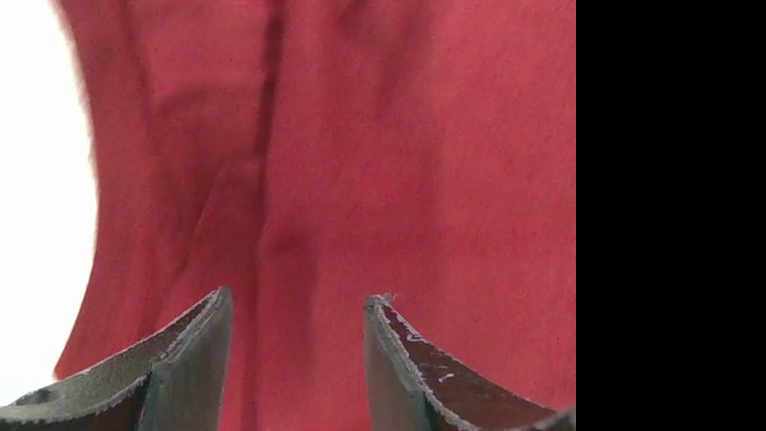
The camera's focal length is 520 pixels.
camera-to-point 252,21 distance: 8 inches
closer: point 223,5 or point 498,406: point 498,406
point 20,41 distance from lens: 8 inches
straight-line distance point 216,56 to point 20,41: 3 inches
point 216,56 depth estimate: 8 inches
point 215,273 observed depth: 8 inches
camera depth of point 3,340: 8 inches
